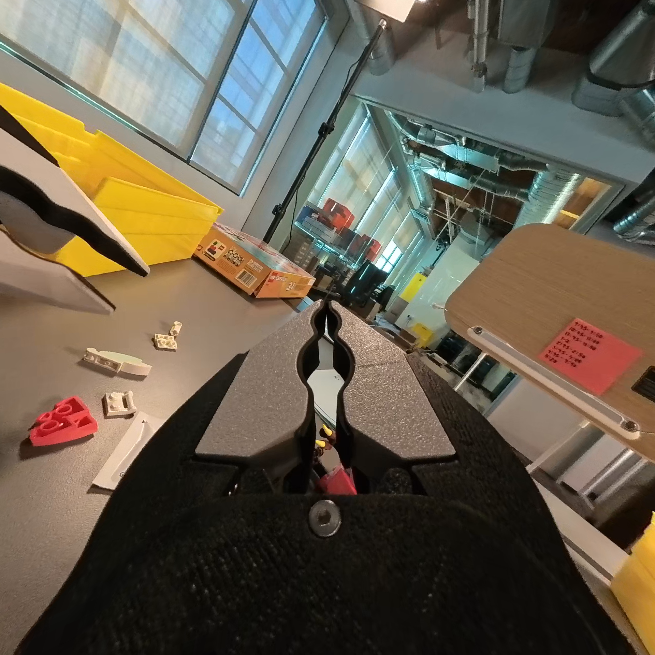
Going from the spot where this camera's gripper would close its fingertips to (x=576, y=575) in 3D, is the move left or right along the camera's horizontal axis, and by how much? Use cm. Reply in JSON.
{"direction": "right", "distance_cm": 4.3}

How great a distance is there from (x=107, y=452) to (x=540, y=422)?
4295 millimetres

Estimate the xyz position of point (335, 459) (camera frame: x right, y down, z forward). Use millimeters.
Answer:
(7, 116, 242)

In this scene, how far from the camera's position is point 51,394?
153 millimetres

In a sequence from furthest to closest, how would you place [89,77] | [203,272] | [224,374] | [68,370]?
[89,77], [203,272], [68,370], [224,374]

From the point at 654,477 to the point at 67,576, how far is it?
124.34 inches

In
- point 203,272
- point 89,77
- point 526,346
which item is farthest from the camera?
point 89,77

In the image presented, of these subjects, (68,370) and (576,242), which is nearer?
(68,370)

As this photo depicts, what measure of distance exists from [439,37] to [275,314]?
11.793ft

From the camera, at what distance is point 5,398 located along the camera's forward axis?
0.139 metres

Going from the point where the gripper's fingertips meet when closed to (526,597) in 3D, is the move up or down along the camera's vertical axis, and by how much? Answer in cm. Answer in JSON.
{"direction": "down", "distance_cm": 5.4}

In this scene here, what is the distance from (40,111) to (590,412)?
2.502 feet

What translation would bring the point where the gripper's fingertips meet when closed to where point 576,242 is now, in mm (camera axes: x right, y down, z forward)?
(384, -117, 270)

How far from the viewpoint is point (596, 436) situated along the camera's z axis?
3108 millimetres

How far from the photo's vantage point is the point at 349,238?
15.142 feet

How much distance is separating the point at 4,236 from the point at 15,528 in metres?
0.117

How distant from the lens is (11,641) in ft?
0.275

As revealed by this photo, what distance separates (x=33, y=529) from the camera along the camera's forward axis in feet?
0.349

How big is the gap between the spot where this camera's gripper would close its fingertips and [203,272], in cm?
38.1

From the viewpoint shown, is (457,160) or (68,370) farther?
(457,160)

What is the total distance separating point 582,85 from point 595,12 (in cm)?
67.5

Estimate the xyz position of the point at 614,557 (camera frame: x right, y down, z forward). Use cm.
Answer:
(42.8, 34.2, 41.0)

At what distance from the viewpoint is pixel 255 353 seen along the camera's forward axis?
96mm

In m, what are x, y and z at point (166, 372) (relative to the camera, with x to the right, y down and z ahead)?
(-0.127, 0.035, 0.217)

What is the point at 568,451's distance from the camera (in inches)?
126.36

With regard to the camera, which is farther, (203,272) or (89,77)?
(89,77)

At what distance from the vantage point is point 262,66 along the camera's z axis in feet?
9.141
